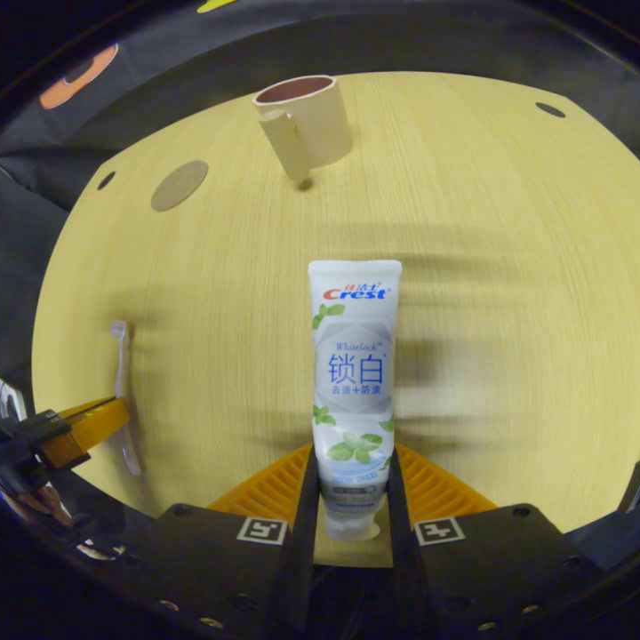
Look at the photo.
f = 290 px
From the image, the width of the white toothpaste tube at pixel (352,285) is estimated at three centimetres.
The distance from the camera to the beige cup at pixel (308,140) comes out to sixteen centimetres.
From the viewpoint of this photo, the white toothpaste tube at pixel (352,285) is eleven centimetres away.
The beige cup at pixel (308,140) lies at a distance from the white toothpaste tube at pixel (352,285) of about fifteen centimetres.
